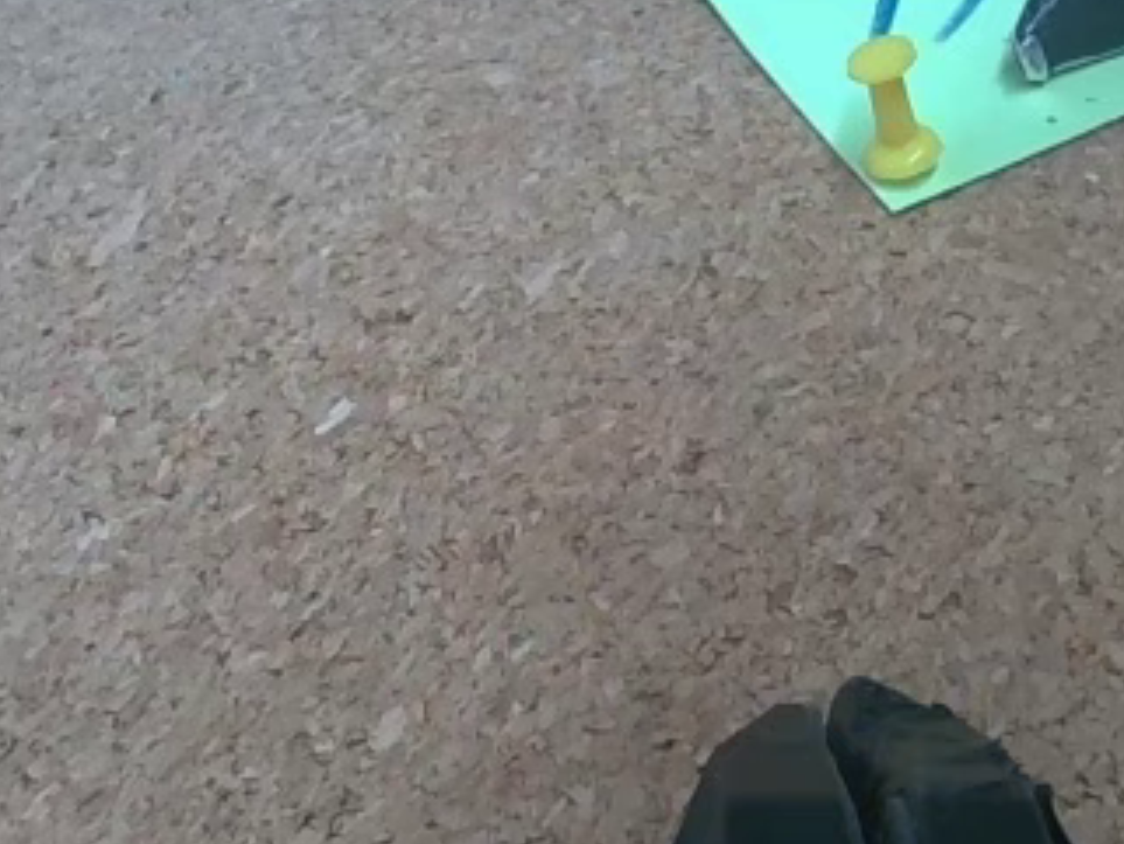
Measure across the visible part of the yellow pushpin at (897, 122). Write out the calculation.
Real span: about 1.4 cm
Edges: (881, 36), (908, 181)
Apparent span = sqrt((908 - 881)^2 + (181 - 36)^2) = 147 px
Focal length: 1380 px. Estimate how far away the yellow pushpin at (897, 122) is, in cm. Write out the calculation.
Distance from the camera = focal length * real span / apparent span = 1380 * 1.4 / 147 = 13.1 cm
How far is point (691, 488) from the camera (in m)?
0.122
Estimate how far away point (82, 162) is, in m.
0.157
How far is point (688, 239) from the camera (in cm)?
14.0
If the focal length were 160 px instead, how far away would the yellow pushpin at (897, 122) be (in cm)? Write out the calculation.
Distance from the camera = focal length * real span / apparent span = 160 * 1.4 / 147 = 1.5 cm
